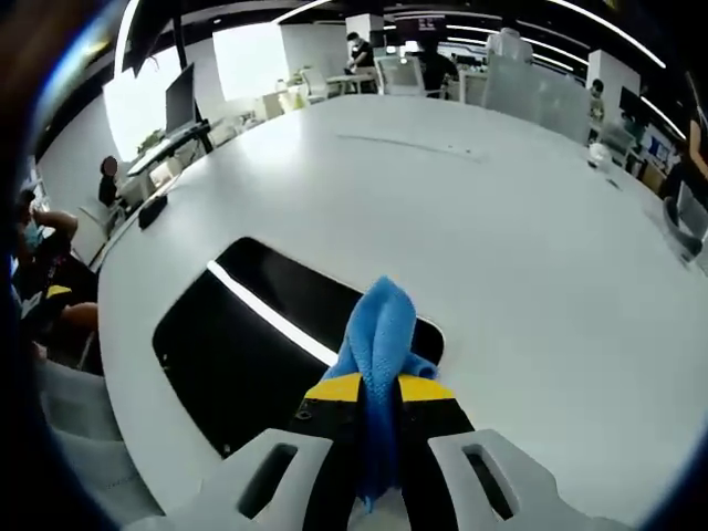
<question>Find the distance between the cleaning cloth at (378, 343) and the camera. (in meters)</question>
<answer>0.111 meters.</answer>
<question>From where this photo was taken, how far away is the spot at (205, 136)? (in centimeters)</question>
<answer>62.4 centimeters or so.</answer>
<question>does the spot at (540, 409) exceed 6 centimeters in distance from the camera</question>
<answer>yes</answer>
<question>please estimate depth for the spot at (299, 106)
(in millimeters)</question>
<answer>Roughly 2958 millimeters.</answer>
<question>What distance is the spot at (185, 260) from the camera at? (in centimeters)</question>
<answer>Close to 21.8 centimeters.</answer>
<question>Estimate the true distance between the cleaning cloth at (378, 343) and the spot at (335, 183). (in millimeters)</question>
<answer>Just about 230 millimeters.</answer>
